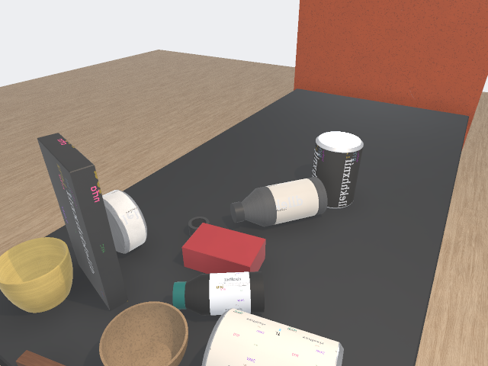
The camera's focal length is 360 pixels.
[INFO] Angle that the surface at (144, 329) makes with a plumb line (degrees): 34 deg
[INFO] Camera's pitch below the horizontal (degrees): 31 deg
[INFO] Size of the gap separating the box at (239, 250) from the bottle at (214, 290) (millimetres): 5 mm
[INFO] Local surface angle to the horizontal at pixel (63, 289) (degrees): 76 deg
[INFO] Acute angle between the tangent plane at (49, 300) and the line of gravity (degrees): 14 deg
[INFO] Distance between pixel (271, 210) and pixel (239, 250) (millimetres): 92 mm
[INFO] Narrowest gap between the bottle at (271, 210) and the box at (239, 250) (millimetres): 32 mm
